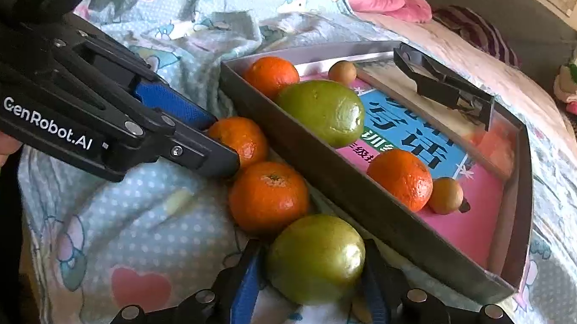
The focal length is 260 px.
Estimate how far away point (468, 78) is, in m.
0.39
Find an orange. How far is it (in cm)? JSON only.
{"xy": [397, 170], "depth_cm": 12.9}
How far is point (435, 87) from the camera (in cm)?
24.4
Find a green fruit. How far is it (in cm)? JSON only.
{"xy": [315, 260], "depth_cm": 9.6}
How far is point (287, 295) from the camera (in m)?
0.10
